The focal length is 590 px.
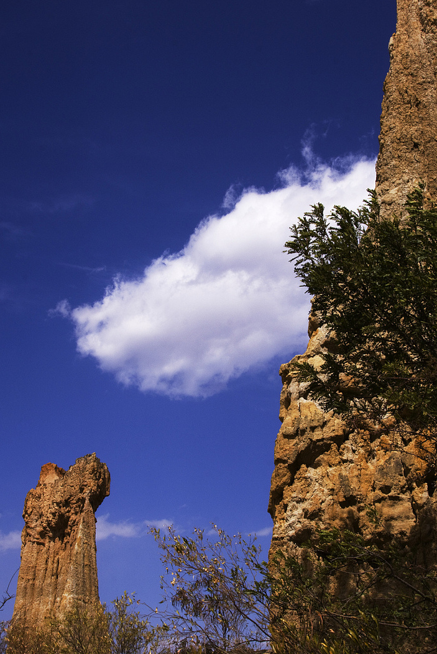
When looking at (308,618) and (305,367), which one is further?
(305,367)

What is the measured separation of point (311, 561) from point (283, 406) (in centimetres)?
350

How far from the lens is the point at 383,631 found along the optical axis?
8.04 meters

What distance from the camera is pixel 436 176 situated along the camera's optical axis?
38.4ft

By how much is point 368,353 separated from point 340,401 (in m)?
0.91

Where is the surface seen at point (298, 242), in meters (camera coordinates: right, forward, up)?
(1.20, 8.73, 1.26)

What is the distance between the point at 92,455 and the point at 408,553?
14837 millimetres

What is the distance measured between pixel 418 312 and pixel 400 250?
0.89 meters

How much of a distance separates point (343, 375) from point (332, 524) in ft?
8.92

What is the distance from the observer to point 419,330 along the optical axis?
770cm

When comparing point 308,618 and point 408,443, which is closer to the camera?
point 308,618

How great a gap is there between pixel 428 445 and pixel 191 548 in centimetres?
410

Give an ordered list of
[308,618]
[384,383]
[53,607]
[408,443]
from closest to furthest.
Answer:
[308,618]
[384,383]
[408,443]
[53,607]

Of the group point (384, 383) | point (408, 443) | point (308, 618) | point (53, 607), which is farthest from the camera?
point (53, 607)

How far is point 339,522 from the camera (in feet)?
32.5

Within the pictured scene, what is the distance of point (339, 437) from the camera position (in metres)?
10.8

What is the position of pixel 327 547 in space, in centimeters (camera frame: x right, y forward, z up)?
(178, 952, -361)

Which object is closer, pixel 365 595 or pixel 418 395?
pixel 418 395

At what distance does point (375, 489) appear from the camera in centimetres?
972

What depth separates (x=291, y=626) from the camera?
22.5 ft

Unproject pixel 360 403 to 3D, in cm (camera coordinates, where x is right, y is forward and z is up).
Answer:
(220, 906, -119)

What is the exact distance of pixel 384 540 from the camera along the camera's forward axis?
9.22 metres

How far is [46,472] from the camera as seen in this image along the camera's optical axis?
22.5 metres
